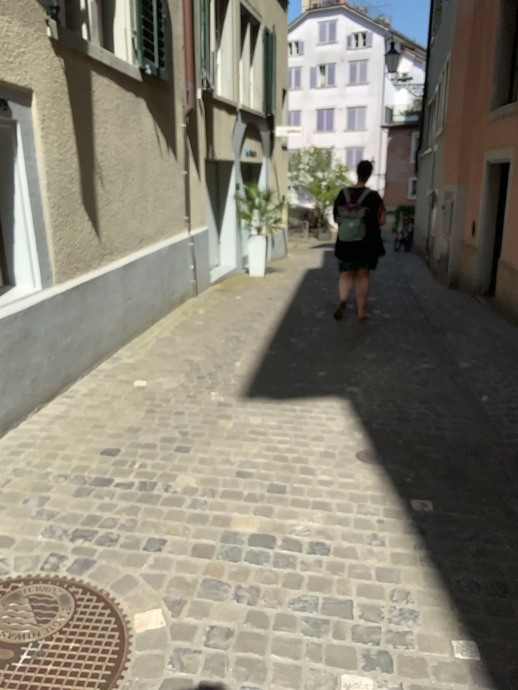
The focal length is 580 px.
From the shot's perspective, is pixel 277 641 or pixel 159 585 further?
pixel 159 585

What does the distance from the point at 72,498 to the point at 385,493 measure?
137cm

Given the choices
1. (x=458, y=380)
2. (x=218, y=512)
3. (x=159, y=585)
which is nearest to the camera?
(x=159, y=585)

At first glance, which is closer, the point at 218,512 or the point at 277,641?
the point at 277,641

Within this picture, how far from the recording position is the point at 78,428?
125 inches

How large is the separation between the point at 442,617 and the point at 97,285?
11.3 feet

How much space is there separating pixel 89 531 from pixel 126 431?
3.16 ft

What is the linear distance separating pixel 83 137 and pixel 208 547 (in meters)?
3.19

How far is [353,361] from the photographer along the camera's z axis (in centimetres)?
463

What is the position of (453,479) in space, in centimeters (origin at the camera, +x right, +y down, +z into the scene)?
(92, 65, 276)

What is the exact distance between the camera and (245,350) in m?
4.91

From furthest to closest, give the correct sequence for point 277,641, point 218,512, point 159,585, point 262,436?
point 262,436 → point 218,512 → point 159,585 → point 277,641

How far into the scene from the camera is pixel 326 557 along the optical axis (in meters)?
2.14

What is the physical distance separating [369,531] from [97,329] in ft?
9.26

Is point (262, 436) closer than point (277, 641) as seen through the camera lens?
No

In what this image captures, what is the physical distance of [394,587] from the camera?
198 cm

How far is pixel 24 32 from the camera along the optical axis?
11.0ft

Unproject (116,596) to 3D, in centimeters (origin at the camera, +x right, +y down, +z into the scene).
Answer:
(-47, 83, 191)

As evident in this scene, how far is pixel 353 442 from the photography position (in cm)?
315

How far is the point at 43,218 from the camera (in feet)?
11.7

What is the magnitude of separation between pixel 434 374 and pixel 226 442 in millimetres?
1947

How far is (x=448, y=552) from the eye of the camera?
2.19 meters

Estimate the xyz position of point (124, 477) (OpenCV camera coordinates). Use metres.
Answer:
(-0.63, 0.62, 2.68)
